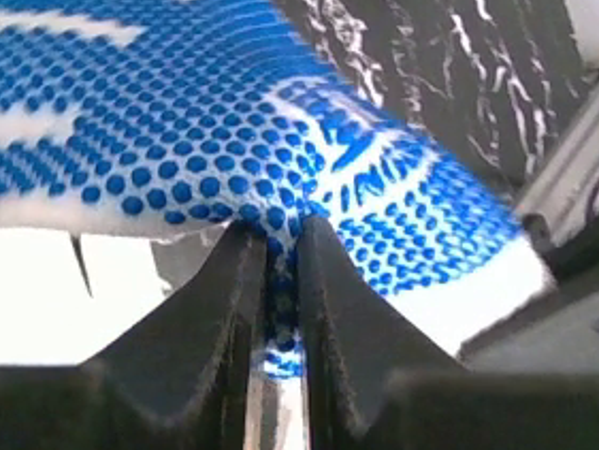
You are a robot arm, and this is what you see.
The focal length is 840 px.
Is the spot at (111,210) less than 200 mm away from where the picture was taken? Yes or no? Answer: Yes.
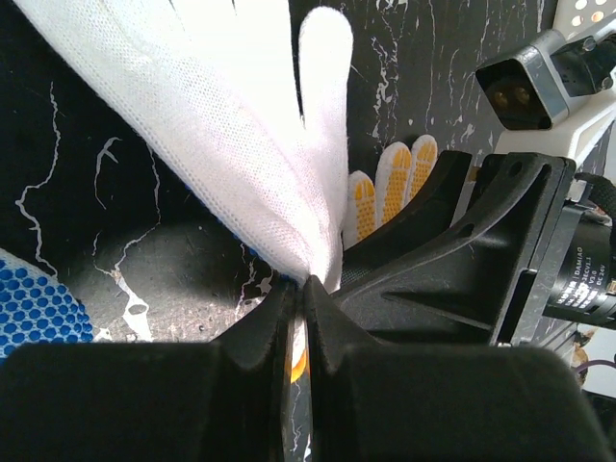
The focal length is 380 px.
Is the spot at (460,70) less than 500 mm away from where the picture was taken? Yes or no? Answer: Yes.
